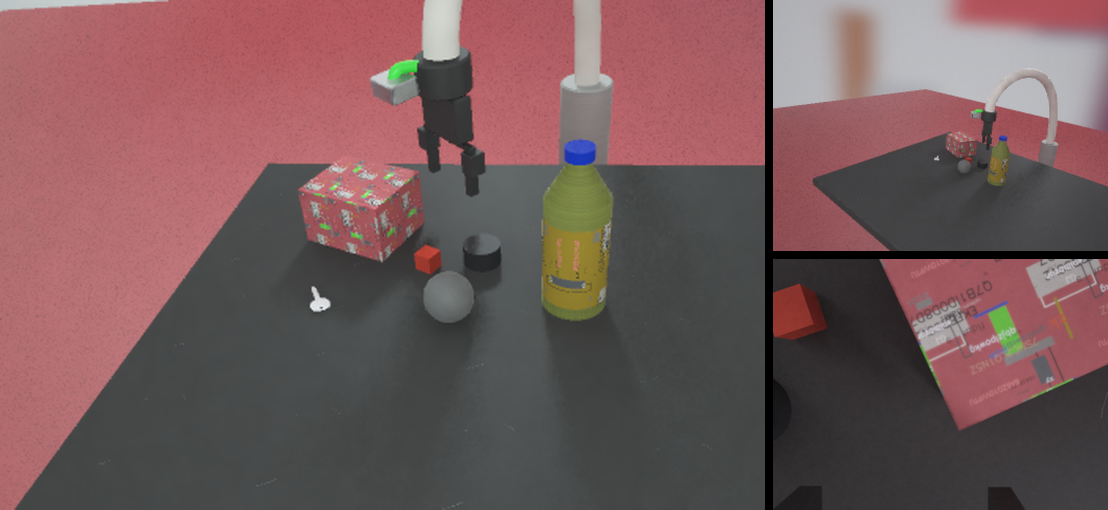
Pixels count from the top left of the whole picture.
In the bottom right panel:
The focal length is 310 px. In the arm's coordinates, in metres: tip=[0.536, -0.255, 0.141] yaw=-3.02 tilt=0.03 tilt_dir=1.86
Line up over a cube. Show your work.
Cube: at (794, 312)
Where the gripper would land: (912, 458)
Gap right in the image ≈ -0.064 m
Gap up in the image ≈ 0.089 m
Image right, in the arm's axes = (cos(yaw), sin(yaw)) = (cos(-3.02), sin(-3.02)) = (-0.993, -0.121)
Image up, in the arm's axes = (-sin(yaw), cos(yaw)) = (0.121, -0.993)
Move = gap right * image right + gap up * image up = -0.064 * (-0.993, -0.121) + 0.089 * (0.121, -0.993) = (0.074, -0.081) m
Target = tip + move = (0.536, -0.255) + (0.074, -0.081) = (0.610, -0.336) m
Length of the move = sqrt(0.074^2 + (-0.081)^2) = 0.110 m
Lined up before moving (within 0.02 m)? 0.110 >= 0.02, so no
